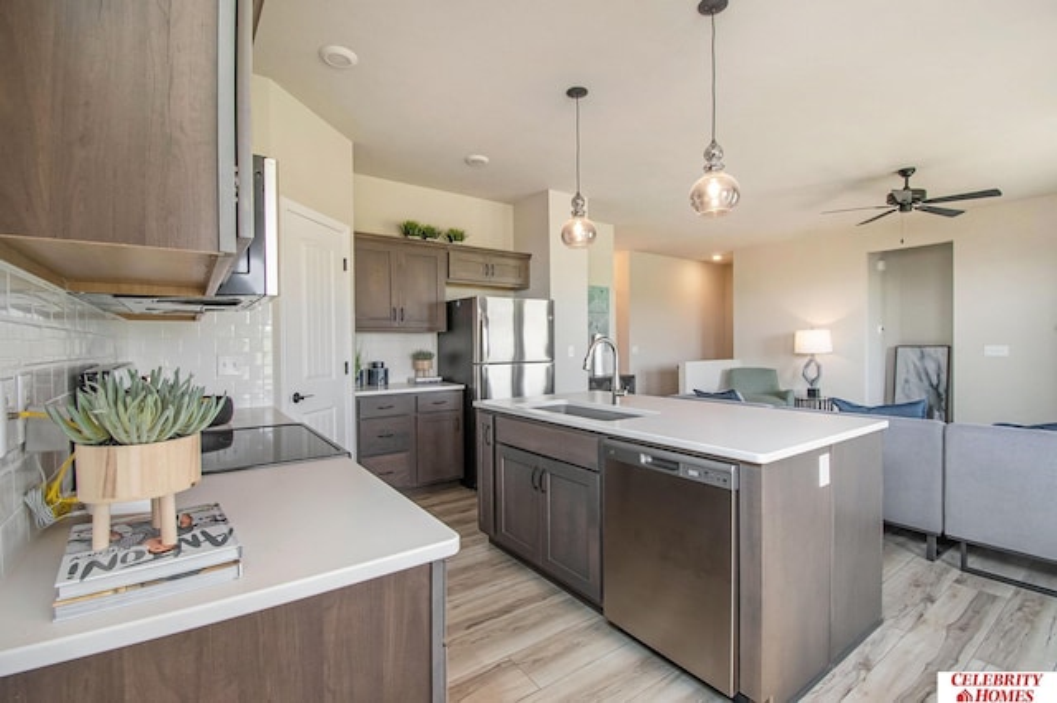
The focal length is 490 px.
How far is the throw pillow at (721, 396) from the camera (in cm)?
377.9
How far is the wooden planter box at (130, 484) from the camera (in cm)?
73.4
